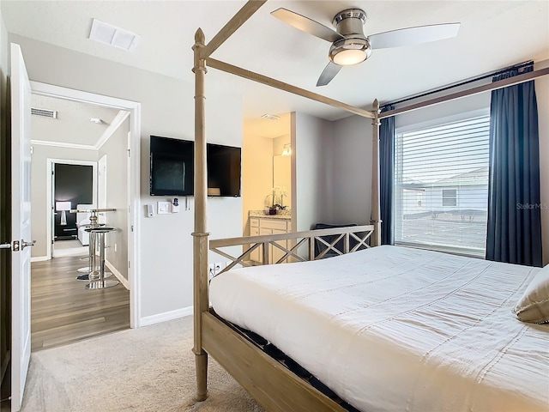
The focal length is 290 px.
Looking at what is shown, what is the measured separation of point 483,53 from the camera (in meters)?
2.54

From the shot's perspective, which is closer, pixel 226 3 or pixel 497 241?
pixel 226 3

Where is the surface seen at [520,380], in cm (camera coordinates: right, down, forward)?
(59, 42, 69)

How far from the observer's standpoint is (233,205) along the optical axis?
3.48m

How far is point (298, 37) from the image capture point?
89.3 inches

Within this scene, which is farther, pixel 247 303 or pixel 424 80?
pixel 424 80

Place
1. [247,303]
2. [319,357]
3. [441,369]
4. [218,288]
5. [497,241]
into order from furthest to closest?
[497,241]
[218,288]
[247,303]
[319,357]
[441,369]

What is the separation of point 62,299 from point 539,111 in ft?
18.0

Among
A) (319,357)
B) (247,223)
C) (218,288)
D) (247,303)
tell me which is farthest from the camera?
(247,223)

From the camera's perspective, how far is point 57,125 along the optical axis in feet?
15.6

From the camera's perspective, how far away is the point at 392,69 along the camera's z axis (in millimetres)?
2836

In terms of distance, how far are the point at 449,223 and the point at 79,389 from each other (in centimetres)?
371

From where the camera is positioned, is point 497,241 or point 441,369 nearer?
point 441,369

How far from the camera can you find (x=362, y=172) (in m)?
4.21

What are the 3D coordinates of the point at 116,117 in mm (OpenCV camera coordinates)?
(-2275, -1276, 4152)

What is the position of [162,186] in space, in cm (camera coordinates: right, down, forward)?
(-111, -19, 286)

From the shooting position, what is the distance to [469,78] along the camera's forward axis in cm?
305

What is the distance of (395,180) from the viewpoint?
3.82m

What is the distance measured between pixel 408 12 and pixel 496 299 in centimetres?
189

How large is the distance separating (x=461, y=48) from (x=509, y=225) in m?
1.67

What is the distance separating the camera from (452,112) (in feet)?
10.7

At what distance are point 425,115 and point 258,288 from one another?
10.5ft

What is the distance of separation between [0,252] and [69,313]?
1358 millimetres
